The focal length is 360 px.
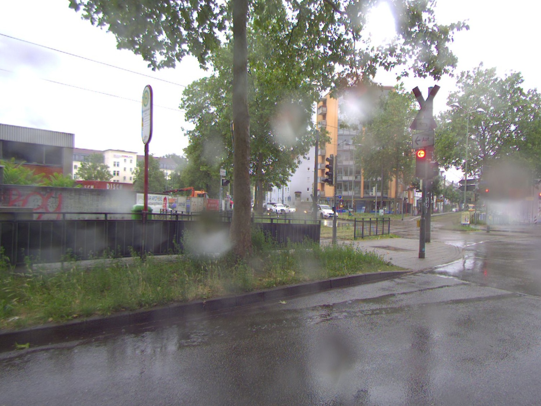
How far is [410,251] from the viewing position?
444 inches

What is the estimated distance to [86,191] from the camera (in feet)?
57.0

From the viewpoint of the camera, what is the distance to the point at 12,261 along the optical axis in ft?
19.8

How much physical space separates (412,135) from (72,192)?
1484 cm

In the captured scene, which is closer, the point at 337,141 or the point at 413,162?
the point at 413,162

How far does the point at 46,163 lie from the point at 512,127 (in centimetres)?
4033

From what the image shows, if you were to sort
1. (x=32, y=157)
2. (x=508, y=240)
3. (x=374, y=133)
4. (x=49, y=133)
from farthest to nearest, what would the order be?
(x=374, y=133) > (x=32, y=157) > (x=49, y=133) > (x=508, y=240)

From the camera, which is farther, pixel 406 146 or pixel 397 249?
pixel 397 249

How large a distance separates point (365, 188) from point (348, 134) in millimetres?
10259

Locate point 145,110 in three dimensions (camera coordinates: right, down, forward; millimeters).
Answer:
(-2548, -1833, 7449)

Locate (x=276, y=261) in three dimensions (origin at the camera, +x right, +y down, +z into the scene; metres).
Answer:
(0.13, 1.09, 6.92)

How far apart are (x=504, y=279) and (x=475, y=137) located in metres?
34.4

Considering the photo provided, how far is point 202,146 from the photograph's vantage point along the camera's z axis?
28.4m

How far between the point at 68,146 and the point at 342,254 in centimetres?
1901

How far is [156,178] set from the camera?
61.0 meters

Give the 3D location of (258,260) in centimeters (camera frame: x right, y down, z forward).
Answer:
(-21, 109, 696)

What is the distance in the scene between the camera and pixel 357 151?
2147 inches

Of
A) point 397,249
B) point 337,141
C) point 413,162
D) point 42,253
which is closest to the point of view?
point 42,253

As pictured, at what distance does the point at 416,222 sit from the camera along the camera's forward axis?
10.6m

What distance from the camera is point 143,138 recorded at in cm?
753

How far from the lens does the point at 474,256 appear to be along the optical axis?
35041 millimetres

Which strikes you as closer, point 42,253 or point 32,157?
point 42,253

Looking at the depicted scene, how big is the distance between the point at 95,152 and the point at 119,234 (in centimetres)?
5575
